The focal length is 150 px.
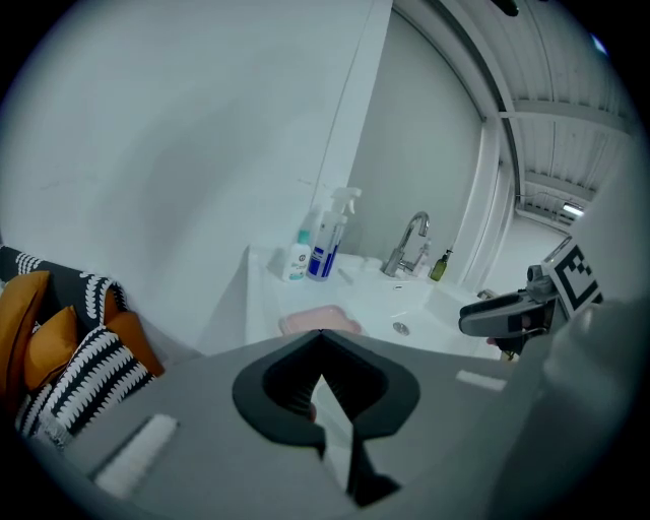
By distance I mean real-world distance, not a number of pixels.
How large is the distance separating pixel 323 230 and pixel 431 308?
2.154ft

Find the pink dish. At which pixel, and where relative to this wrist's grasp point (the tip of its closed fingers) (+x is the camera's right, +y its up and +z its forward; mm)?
(319, 319), offset (-14, -50, 136)

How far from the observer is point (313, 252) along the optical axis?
394mm

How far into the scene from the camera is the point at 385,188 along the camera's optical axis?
693 mm

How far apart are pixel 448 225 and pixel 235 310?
5.391 ft

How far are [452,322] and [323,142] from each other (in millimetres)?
855

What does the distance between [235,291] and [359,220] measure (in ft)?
1.933

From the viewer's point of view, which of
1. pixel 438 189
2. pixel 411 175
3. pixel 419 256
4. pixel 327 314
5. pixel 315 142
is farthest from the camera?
pixel 438 189

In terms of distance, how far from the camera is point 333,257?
39.4 centimetres

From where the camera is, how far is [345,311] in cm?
32.2

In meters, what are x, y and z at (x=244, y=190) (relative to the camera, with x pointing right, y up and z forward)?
(-0.197, 0.170, 0.341)

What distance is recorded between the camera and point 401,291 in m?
0.553

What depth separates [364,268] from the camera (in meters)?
0.549

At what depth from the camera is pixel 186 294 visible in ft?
1.205

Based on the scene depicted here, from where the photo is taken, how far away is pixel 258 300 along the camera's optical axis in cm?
23.7

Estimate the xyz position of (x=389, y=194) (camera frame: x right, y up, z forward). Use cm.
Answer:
(34.2, 32.7, 71.7)

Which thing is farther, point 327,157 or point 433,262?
point 433,262

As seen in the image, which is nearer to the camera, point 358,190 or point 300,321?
point 300,321
